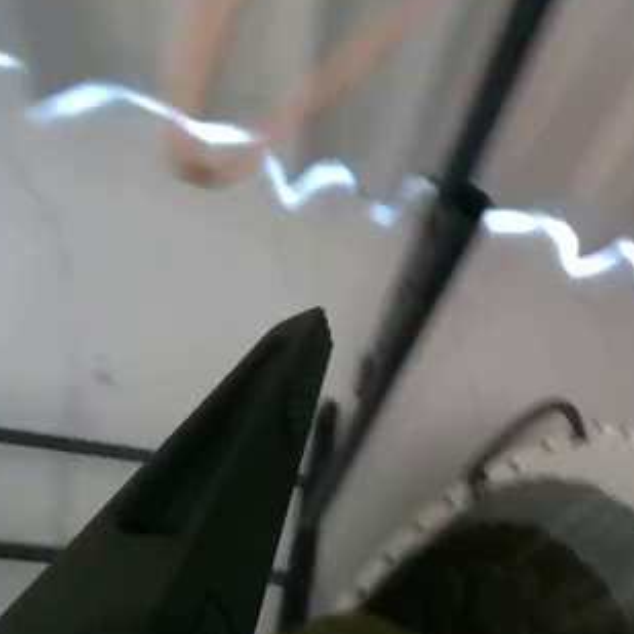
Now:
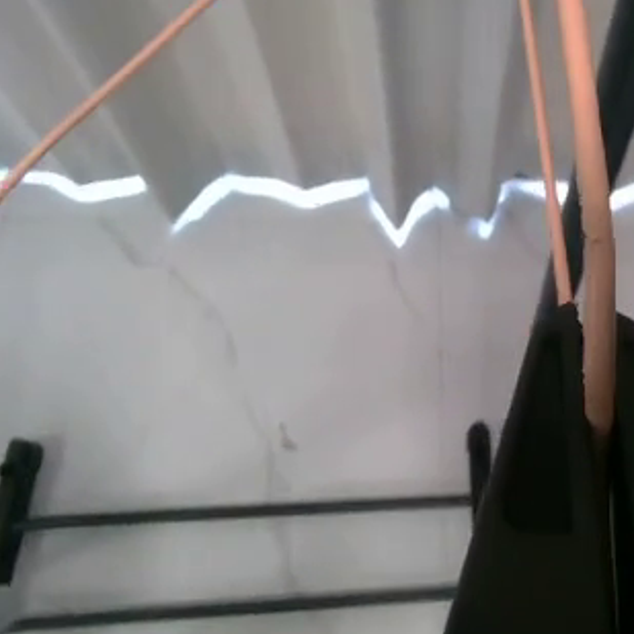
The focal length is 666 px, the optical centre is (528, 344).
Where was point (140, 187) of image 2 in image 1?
[4, 62]
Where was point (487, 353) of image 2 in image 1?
[355, 336]
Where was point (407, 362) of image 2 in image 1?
[266, 323]
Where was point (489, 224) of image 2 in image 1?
[391, 213]
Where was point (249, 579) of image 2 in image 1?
[7, 517]
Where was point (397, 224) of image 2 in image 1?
[290, 185]
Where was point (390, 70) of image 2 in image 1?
[327, 13]
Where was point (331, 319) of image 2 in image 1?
[193, 259]
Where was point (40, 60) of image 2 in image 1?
out of view
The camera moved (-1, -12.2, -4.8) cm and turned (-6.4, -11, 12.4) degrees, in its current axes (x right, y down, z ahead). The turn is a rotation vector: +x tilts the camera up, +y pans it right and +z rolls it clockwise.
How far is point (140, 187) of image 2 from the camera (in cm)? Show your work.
Same point in image 1: (4, 62)
Lens distortion: too large to triangulate
Depth ≈ 127.4 cm
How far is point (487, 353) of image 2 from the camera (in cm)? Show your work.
Same point in image 1: (355, 336)
Lens distortion: small
Without the rotation = (355, 336) rotated by (6.4, 11, -12.4) degrees = (480, 286)
Disparity in y = 286 - 353 = -67 px
Pixels from centre = 286 - 344 = -58 px
Depth = (focal length · move down - pixels from centre · move ahead) / disparity = (666 · (-12.2) - (-58) · (-4.8)) / (-67) = (-8125.2 - 278.4) / (-67) = -8403.6 / (-67) = 125.4 cm
